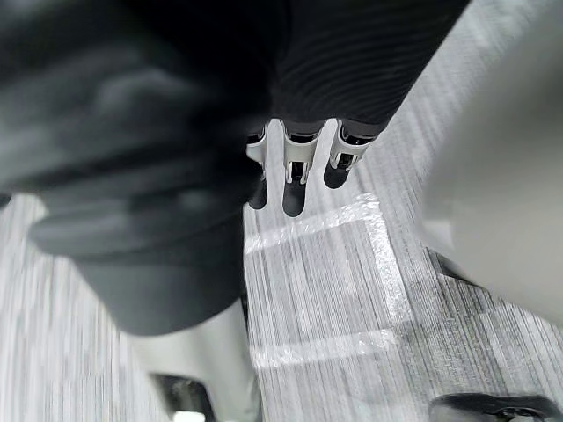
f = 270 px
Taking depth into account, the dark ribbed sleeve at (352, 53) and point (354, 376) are 552 mm apart.
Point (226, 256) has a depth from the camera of 59 mm.
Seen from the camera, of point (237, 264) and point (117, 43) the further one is point (237, 264).
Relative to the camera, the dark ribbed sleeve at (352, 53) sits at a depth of 56 mm.
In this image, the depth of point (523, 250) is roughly 178 mm.
